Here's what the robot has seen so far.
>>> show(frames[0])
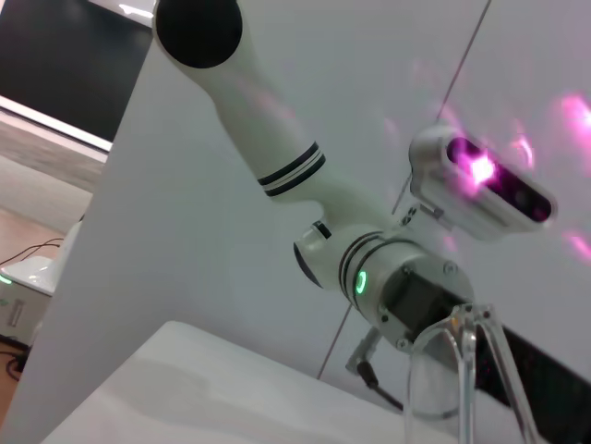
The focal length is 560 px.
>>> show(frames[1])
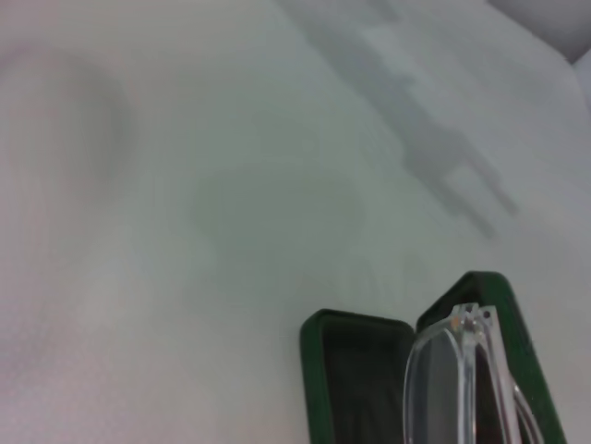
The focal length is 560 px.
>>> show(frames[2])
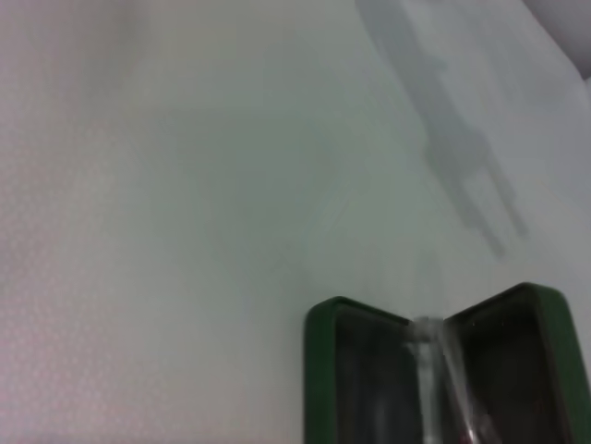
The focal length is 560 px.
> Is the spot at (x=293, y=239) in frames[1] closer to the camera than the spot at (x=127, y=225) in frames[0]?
Yes.
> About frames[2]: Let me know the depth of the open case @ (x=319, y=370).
About 0.210 m.
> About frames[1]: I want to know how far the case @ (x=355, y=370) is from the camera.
About 0.270 m.
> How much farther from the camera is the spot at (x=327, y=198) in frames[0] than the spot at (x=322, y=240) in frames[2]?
0.194 m.
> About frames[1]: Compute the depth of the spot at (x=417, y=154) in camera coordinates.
About 0.410 m.
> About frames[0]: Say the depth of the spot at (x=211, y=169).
About 0.708 m.
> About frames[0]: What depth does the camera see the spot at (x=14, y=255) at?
About 2.475 m.
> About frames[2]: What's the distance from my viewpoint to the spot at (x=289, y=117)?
About 0.263 m.
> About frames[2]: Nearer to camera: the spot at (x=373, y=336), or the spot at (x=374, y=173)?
The spot at (x=373, y=336).
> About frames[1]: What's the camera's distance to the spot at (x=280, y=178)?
About 0.318 m.
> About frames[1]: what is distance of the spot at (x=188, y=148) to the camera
About 0.292 m.
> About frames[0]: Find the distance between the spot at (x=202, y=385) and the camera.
About 0.553 m.
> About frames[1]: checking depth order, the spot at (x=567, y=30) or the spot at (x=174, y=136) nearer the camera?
The spot at (x=174, y=136).
